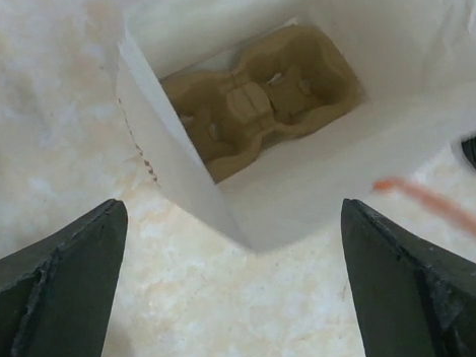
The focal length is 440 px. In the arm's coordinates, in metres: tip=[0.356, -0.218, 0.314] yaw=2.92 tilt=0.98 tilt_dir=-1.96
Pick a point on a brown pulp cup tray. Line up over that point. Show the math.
Brown pulp cup tray: pixel (248, 108)
Where the gripper would land: (158, 196)
Error right in the picture ≈ 0.074 m
Error up in the picture ≈ 0.081 m
Picture right, in the arm's axes = (cos(yaw), sin(yaw)) = (cos(2.92), sin(2.92)) = (-0.976, 0.220)
Picture up, in the arm's axes = (-sin(yaw), cos(yaw)) = (-0.220, -0.976)
Move = error right × picture right + error up × picture up = 0.074 × (-0.976, 0.220) + 0.081 × (-0.220, -0.976) = (-0.090, -0.063) m
Goal = tip + move = (0.356, -0.218) + (-0.090, -0.063) = (0.266, -0.281) m
Length of the move = √((-0.090)² + (-0.063)²) = 0.110 m
Lined up to begin with (within 0.02 m)? 0.110 ≥ 0.02, so no
